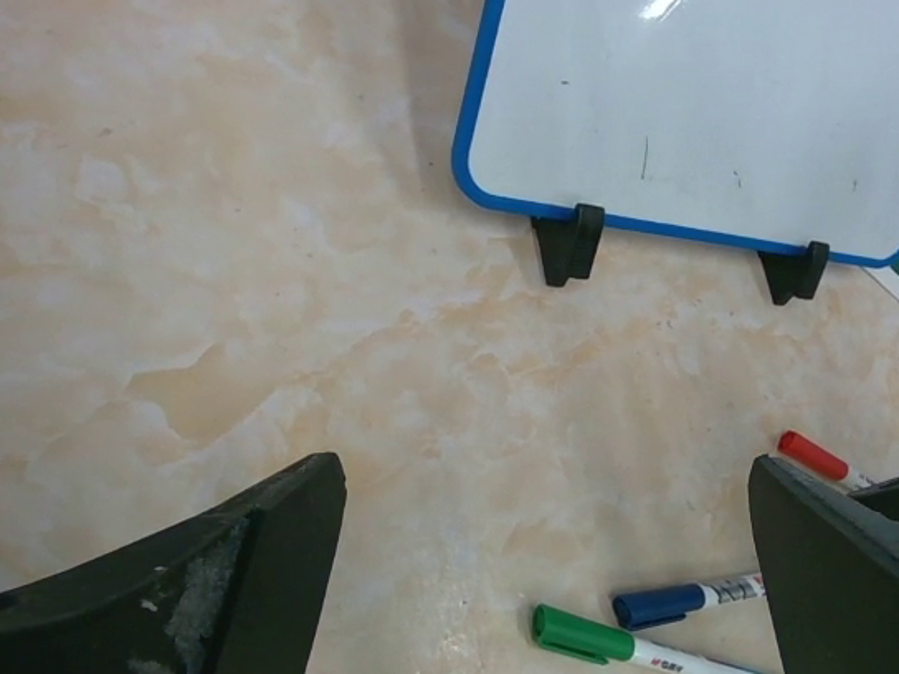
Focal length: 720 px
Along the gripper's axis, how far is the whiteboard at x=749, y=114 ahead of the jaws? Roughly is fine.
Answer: 22 centimeters
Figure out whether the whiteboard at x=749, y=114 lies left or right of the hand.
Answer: right
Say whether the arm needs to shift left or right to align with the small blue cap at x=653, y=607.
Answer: right
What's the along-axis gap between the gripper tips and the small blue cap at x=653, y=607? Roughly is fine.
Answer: 3 centimeters
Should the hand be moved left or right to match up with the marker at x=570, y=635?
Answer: right
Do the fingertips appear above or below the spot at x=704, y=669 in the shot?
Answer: above
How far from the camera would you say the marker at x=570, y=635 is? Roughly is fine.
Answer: 26 centimeters
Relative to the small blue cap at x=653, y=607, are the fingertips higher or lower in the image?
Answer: higher
